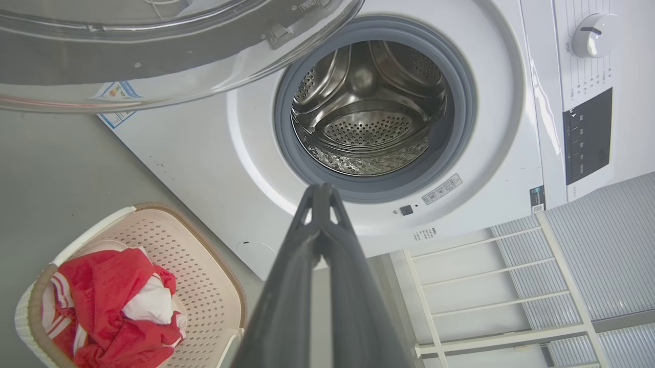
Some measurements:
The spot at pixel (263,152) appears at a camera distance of 500 millimeters.
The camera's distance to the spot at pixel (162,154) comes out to 518 millimeters.
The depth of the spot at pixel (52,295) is 344 millimeters.
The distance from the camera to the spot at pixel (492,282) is 1864 millimeters.
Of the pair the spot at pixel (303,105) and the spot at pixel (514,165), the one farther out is the spot at pixel (303,105).
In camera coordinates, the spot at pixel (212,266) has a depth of 482 millimeters.
